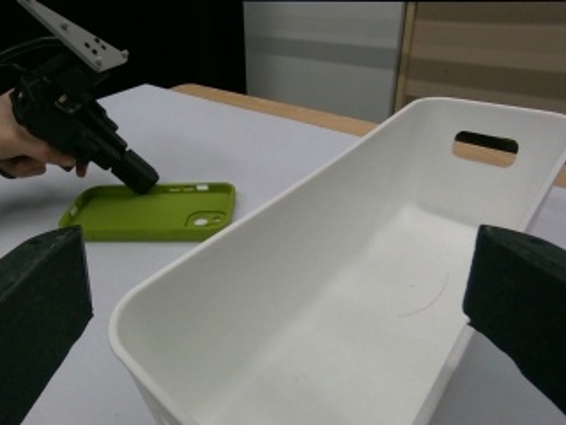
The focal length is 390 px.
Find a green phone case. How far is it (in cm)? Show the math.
Location: (183, 211)
Edge pixels: (66, 211), (232, 211)
Apparent size = 232 - 66 = 166 px
Actual size ~ 15.6 cm
Depth = focal length * actual size / apparent size = 390 * 15.6 / 166 = 36.7 cm
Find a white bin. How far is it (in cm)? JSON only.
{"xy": [296, 326], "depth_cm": 23.2}
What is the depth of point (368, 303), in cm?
24.4
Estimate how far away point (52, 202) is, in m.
0.39
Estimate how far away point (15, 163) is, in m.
0.35
